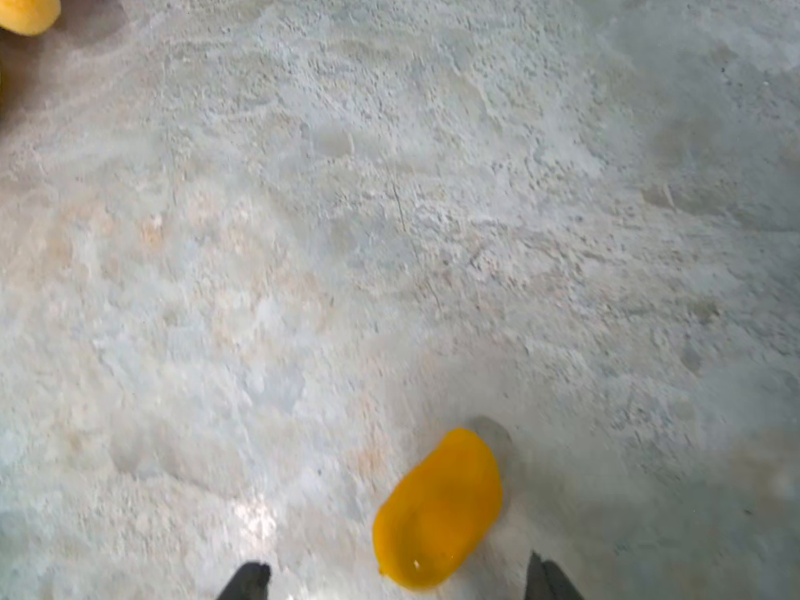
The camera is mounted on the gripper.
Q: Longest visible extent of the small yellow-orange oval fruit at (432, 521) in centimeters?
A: 3.9 centimetres.
